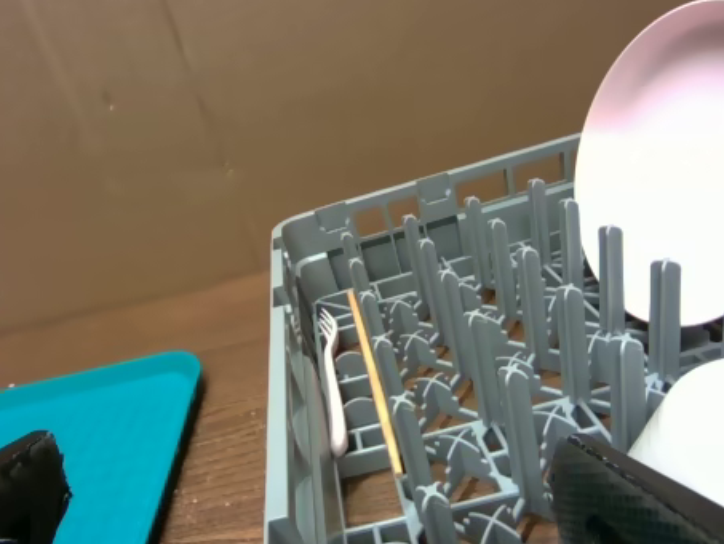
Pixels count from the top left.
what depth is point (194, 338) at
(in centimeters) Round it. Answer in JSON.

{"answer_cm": 53}

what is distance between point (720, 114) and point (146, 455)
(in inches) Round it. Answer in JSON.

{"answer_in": 17}

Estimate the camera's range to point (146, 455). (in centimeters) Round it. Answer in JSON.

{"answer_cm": 38}

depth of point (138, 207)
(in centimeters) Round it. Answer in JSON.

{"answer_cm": 59}

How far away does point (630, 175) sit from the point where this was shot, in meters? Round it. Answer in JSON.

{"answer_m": 0.37}

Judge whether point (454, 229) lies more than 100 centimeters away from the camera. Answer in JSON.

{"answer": false}

